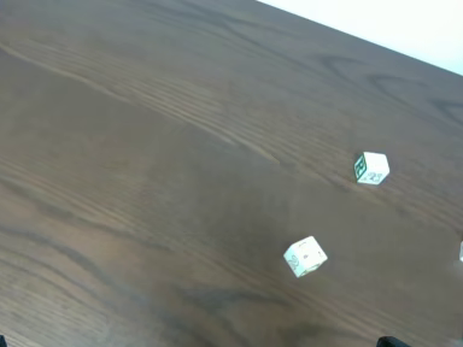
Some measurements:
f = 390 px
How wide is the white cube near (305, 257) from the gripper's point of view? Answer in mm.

40 mm

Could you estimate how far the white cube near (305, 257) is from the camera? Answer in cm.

42.6 cm

